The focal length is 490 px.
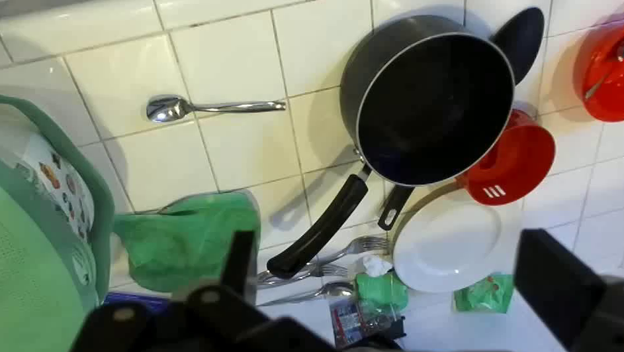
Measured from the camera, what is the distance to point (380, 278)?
2.425 ft

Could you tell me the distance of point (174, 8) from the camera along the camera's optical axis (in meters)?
0.505

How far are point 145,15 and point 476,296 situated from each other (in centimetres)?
64.7

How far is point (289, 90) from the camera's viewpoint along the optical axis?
580 mm

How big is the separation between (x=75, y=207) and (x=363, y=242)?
40.8 cm

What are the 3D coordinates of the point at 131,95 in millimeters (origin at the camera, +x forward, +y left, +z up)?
(542, 203, 90)

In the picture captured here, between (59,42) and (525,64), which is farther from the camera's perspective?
(525,64)

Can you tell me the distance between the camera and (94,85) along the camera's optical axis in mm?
527

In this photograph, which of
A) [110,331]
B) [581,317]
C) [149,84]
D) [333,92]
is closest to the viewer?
[110,331]

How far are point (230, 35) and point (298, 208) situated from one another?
0.843ft

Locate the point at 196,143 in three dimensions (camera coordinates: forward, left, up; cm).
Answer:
(59.1, 14.1, 4.0)

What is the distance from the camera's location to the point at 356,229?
0.710 meters

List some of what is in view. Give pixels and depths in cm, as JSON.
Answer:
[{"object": "black pot", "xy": [434, 105], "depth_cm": 62.4}, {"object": "green cloth", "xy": [181, 244], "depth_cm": 65.1}, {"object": "lone spoon", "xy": [172, 108], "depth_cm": 55.2}, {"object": "red cup", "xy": [515, 162], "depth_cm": 66.1}, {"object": "white plate", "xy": [453, 247], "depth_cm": 75.7}]

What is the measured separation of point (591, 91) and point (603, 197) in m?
0.241

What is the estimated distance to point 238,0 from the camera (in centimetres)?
51.3

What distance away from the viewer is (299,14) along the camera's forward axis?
1.747ft

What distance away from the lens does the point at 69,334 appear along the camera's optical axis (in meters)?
0.419

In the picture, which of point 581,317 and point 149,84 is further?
point 149,84
